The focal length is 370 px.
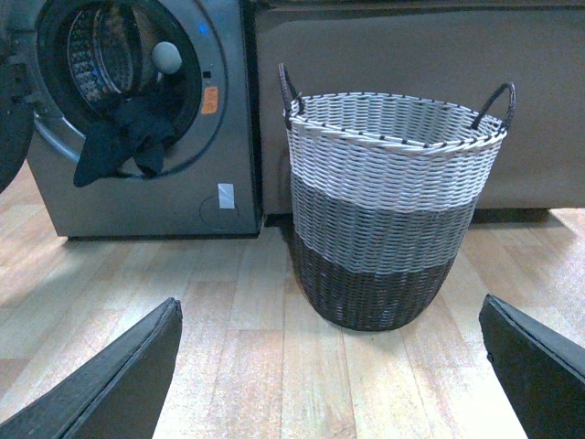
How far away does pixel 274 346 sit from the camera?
74.4cm

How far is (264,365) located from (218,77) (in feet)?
2.063

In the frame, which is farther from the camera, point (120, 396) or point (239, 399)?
point (239, 399)

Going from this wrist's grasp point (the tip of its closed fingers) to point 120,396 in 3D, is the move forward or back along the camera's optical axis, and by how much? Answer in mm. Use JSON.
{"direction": "back", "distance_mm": 28}

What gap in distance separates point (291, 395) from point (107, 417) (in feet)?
2.093

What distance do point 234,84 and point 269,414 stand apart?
0.687 meters

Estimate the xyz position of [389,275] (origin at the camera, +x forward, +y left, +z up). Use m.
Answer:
(0.690, -0.184, -0.098)

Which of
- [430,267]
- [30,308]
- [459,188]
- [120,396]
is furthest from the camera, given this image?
[30,308]

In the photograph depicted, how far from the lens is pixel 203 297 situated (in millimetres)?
869

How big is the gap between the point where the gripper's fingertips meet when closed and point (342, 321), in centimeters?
71.5

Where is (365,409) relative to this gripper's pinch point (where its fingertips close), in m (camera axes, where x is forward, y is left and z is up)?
(0.521, -0.116, -0.296)

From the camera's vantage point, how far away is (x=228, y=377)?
68.0 centimetres

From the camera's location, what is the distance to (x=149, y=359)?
3.23 inches

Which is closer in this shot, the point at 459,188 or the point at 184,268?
the point at 459,188

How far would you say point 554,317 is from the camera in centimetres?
80.3

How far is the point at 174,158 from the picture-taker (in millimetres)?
922

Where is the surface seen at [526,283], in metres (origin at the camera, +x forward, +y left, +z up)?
(0.897, -0.580, -0.149)

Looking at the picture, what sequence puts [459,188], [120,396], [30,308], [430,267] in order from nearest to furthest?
[120,396] → [459,188] → [430,267] → [30,308]

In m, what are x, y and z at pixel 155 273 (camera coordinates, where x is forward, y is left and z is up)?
(0.944, 0.356, -0.130)

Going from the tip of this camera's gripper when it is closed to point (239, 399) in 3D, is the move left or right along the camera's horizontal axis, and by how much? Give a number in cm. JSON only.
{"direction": "left", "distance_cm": 10.1}

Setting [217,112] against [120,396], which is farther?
[217,112]

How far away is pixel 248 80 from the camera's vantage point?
84.3cm

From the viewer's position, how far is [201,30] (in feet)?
2.534

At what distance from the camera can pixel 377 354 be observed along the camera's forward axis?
0.723 m

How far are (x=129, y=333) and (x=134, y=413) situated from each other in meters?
0.017
